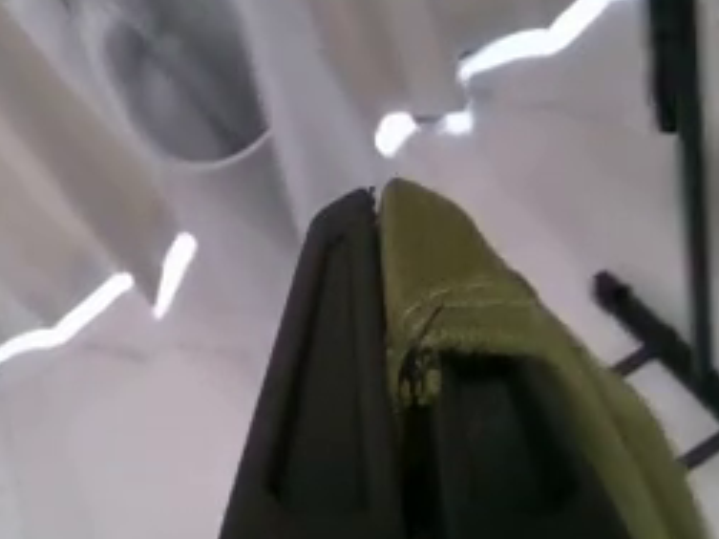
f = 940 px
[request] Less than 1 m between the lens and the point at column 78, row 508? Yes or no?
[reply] no
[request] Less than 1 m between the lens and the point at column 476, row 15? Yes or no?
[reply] no
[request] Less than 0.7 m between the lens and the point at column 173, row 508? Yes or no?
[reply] no
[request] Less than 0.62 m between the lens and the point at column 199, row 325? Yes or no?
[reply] no
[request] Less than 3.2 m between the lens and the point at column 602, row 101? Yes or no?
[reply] yes
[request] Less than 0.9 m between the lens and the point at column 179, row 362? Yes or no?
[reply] no
